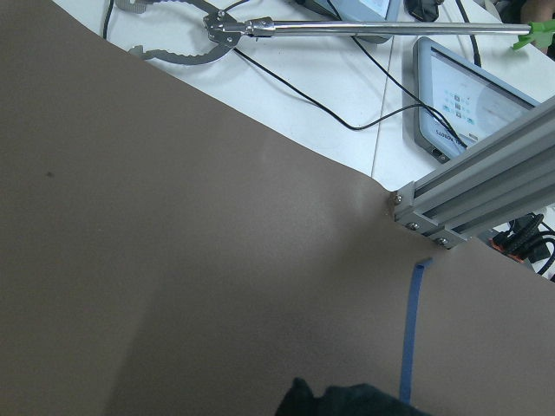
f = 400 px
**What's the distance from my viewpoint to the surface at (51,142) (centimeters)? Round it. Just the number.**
25

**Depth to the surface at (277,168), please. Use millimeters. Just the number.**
320

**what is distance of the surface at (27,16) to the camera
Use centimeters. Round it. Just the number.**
28

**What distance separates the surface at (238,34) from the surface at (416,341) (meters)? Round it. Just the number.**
0.38

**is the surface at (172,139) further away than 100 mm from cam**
yes

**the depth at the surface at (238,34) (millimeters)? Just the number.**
474

